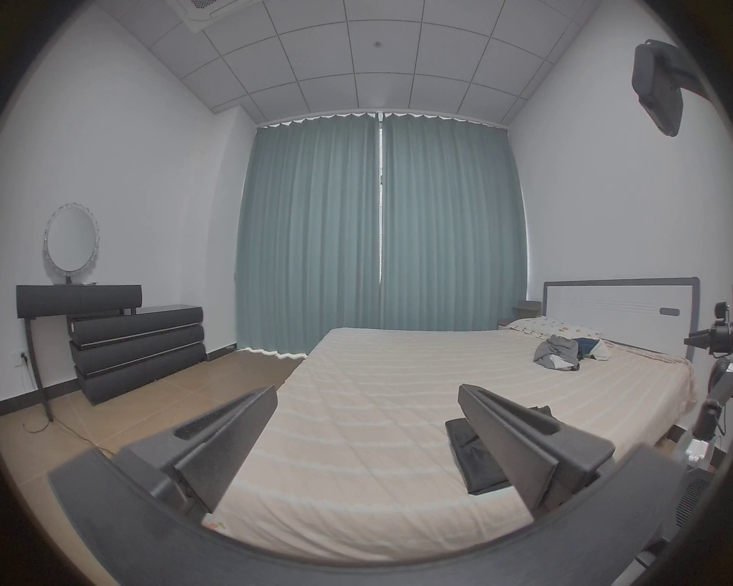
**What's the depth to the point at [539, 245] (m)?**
roughly 1.63 m

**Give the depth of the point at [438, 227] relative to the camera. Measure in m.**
roughly 1.90 m

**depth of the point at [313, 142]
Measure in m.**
roughly 1.98 m

